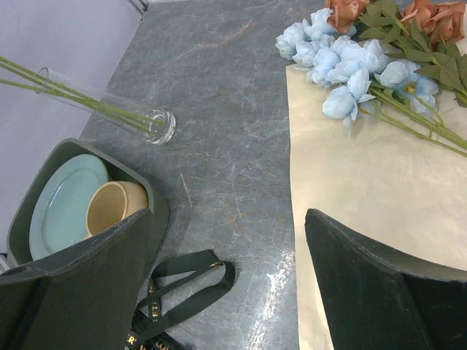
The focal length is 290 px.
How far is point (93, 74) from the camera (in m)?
0.73
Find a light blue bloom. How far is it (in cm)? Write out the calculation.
Pixel: (399, 78)
Endpoints: (388, 64), (436, 103)
Apparent span = sqrt((436 - 388)^2 + (103 - 64)^2) = 62 px
True span: about 7.2 cm
Depth = focal length * true span / apparent span = 290 * 7.2 / 62 = 33.7 cm
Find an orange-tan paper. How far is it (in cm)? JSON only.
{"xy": [392, 186], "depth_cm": 32.2}
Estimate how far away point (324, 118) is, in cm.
38.9
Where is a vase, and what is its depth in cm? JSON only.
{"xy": [148, 122], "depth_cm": 50.9}
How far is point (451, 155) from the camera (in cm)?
30.3
